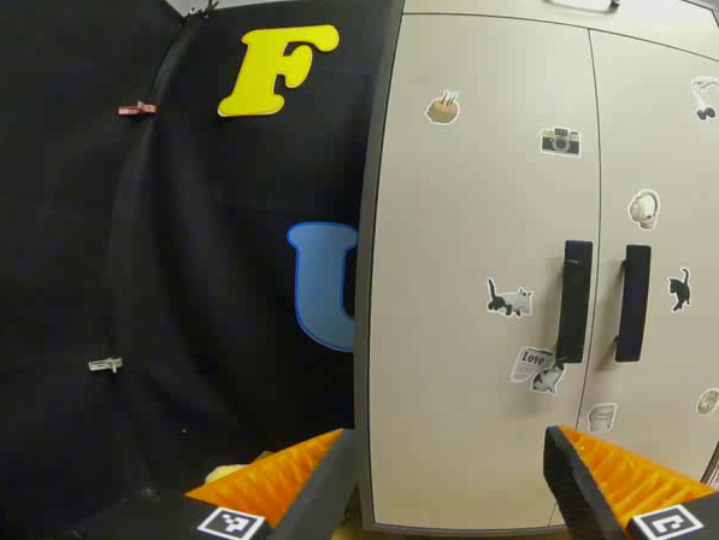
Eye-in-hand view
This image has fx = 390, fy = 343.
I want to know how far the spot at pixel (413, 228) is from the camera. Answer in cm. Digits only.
41.2
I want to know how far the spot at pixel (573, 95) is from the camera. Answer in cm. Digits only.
36.9
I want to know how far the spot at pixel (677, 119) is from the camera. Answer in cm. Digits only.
33.2
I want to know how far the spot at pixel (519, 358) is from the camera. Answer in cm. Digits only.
39.3
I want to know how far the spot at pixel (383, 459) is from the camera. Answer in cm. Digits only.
43.3
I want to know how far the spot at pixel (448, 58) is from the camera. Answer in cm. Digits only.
40.0
